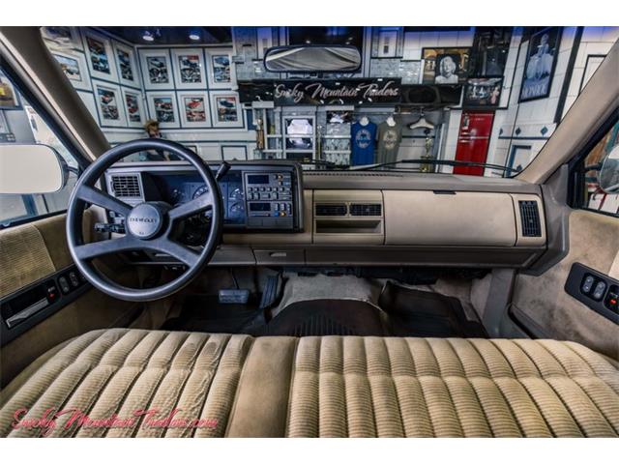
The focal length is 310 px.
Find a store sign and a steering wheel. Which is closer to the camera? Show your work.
Store sign: pixel (337, 92), depth ≈ 312.5 cm
Steering wheel: pixel (142, 223), depth ≈ 81.1 cm
Depths: 81.1 < 312.5
Answer: steering wheel
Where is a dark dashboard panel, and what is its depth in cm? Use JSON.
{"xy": [237, 189], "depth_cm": 105.2}
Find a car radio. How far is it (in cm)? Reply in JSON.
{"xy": [270, 200], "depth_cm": 102.9}
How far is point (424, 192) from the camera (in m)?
1.095
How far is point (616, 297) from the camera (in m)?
0.827
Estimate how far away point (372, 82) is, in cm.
310.1
